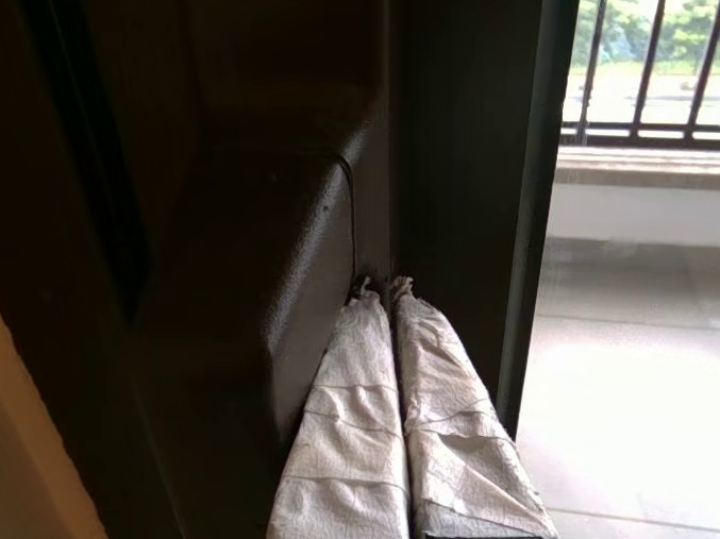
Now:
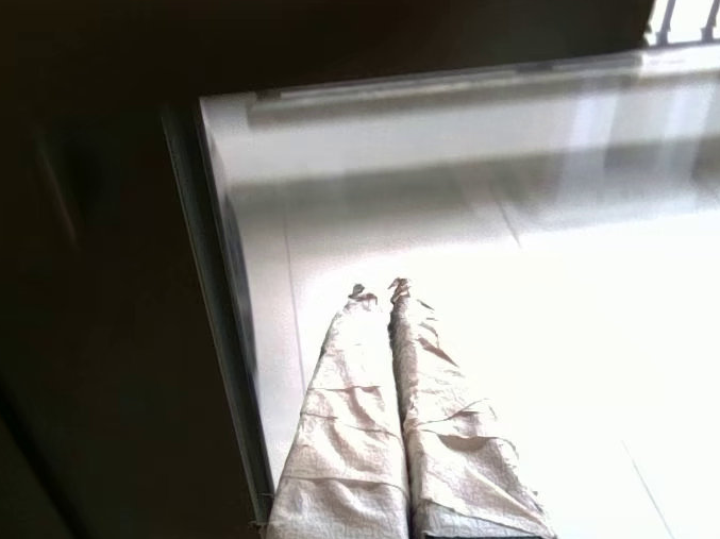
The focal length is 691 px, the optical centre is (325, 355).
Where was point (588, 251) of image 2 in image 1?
out of view
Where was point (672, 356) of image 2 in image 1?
out of view
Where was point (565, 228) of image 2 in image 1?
out of view
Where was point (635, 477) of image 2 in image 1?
out of view
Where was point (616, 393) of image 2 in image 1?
out of view
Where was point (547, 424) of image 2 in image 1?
out of view
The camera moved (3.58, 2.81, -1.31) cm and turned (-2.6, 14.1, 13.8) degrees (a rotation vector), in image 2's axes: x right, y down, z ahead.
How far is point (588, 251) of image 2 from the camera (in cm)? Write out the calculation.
Match in image 1: out of view, so can't triangulate
Estimated depth ≈ 195.2 cm
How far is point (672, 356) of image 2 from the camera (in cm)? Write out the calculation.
Match in image 1: out of view, so can't triangulate
Estimated depth ≈ 169.0 cm
